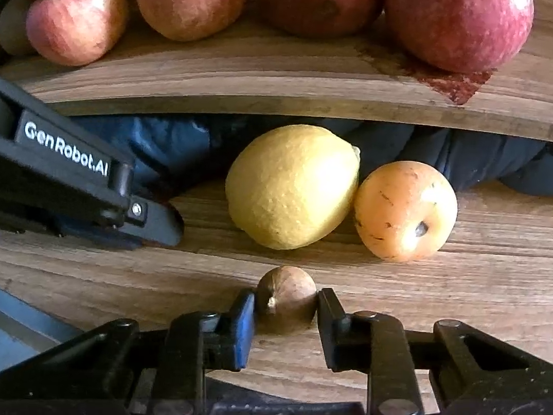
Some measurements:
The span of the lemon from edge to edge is 0.053 meters.
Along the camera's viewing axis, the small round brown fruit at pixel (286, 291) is 0.134 meters out.
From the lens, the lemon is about 0.156 meters away.
